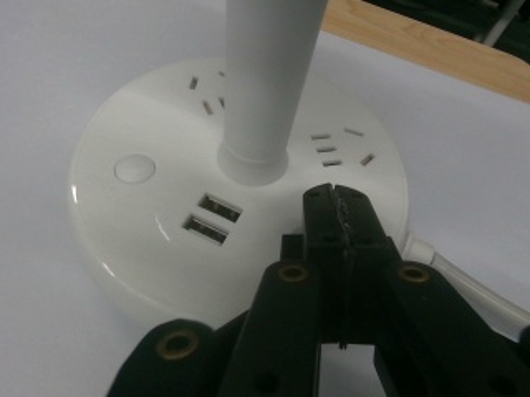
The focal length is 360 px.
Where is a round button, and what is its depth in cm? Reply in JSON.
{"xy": [134, 166], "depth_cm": 11.5}
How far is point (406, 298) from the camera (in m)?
0.065
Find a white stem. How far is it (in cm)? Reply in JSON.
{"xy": [265, 91], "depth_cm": 9.1}
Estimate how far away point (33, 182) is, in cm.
13.8
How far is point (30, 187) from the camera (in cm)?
13.7
